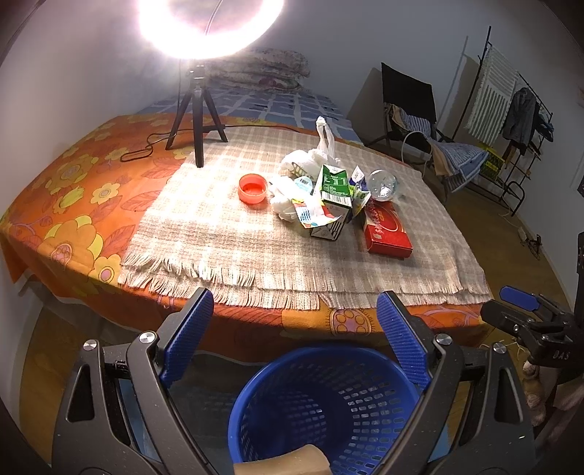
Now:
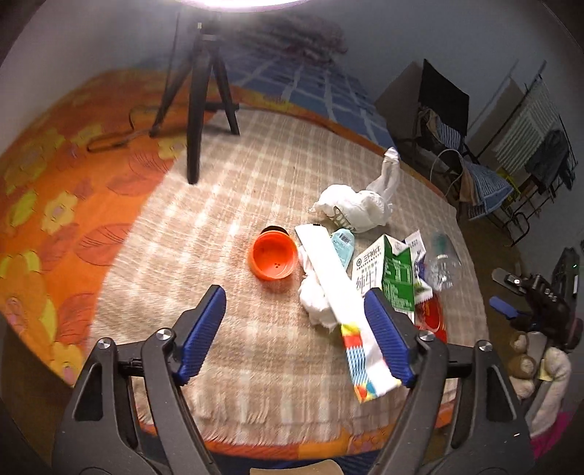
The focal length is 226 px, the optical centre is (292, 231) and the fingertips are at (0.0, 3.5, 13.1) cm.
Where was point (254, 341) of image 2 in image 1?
[242, 232]
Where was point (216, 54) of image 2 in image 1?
[205, 89]
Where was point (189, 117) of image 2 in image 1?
[194, 130]
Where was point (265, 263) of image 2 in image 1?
[249, 193]
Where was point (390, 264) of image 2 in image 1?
[328, 177]
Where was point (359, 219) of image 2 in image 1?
[312, 168]
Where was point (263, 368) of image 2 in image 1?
[250, 249]
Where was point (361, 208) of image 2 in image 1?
[311, 160]
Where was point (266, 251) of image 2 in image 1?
[249, 189]
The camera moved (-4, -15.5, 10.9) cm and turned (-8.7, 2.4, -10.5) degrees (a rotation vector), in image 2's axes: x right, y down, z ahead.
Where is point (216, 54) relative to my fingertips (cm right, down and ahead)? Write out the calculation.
Same point in image 1: (205, 89)
Lens distortion: too large to triangulate
Depth by eye ≈ 19.2 cm
Right of the camera ≈ -8.9 cm
Down from the camera ≈ -20.6 cm
From the fingertips = (right, down, depth) - fingertips = (-8.9, -20.6, 19.2) - (0.0, 3.5, 13.1) = (-8.9, -24.1, 6.1) cm
Between the fingers? no
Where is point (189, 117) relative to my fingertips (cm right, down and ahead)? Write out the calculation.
Same point in image 1: (194, 130)
Lens distortion: too large to triangulate
Depth by eye ≈ 21.8 cm
Right of the camera ≈ -12.0 cm
Down from the camera ≈ -13.2 cm
From the fingertips = (right, down, depth) - fingertips = (-12.0, -13.2, 21.8) - (0.0, 3.5, 13.1) = (-12.0, -16.7, 8.7) cm
Between the fingers? no
